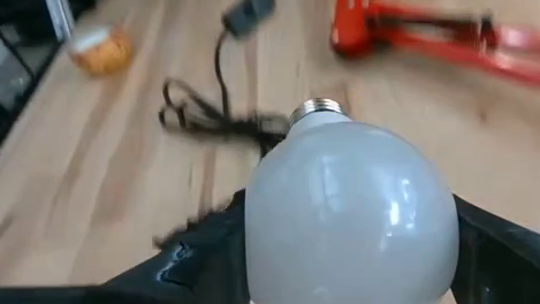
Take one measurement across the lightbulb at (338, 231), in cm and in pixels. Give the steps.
Real span ≈ 5.4 cm
Opposite edges: (253, 173), (439, 299)
Span in the image = √((439 - 253)² + (299 - 173)²) = 225 px
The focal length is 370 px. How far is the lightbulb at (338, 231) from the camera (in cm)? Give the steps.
Distance = focal length × real span / span in the image = 370 × 5.4 / 225 = 8.9 cm
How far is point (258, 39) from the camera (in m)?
0.371
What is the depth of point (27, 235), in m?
0.279
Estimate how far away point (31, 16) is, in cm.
57.6
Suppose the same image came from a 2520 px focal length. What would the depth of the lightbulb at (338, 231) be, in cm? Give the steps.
Distance = focal length × real span / span in the image = 2520 × 5.4 / 225 = 60.5 cm
